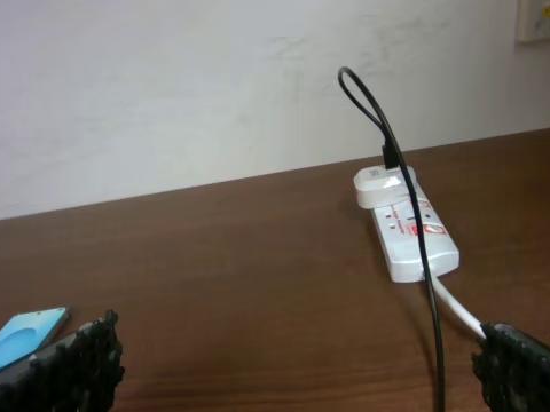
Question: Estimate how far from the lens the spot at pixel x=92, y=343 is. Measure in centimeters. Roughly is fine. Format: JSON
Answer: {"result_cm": 8}

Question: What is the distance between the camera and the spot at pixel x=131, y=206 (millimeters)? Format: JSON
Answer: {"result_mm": 638}

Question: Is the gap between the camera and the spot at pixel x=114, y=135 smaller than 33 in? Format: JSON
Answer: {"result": true}

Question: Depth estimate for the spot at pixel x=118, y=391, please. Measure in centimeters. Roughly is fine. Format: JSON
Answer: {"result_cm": 31}

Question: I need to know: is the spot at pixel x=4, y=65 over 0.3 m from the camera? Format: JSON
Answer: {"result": true}

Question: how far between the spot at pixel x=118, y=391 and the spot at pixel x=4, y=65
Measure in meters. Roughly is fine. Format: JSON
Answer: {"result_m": 0.53}

